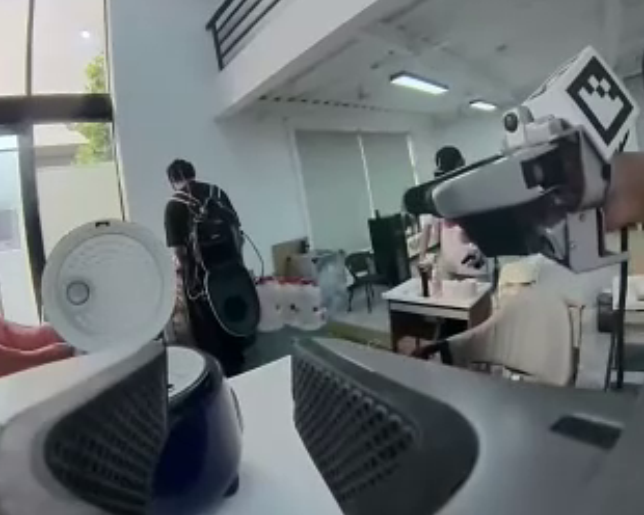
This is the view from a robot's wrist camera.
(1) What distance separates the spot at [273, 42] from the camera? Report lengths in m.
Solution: approximately 2.32 m
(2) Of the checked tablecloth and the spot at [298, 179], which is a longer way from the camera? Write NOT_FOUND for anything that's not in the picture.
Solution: NOT_FOUND
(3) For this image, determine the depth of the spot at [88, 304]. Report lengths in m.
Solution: approximately 0.50 m
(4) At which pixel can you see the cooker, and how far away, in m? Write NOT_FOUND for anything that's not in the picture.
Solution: [190, 435], 0.39 m
